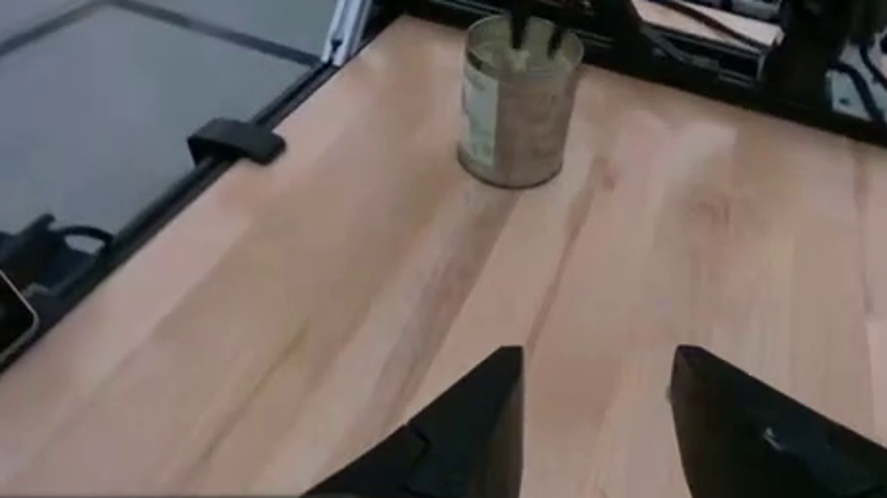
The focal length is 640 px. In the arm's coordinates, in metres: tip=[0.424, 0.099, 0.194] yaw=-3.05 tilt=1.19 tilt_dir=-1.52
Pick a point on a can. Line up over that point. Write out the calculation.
Can: at (516, 104)
Going straight down, the gripper lands: below the image
Gap right in the image ≈ -0.011 m
Gap up in the image ≈ 0.290 m
Image right, in the arm's axes = (cos(yaw), sin(yaw)) = (cos(-3.05), sin(-3.05)) = (-0.996, -0.091)
Image up, in the arm's axes = (-sin(yaw), cos(yaw)) = (0.091, -0.996)
Move = gap right · image right + gap up · image up = -0.011 · (-0.996, -0.091) + 0.290 · (0.091, -0.996) = (0.037, -0.288) m
Goal = tip + move = (0.424, 0.099) + (0.037, -0.288) = (0.461, -0.189) m
Distance to move = √(0.037² + (-0.288)²) = 0.290 m
Already lined up (within 0.02 m)? 0.290 ≥ 0.02, so no
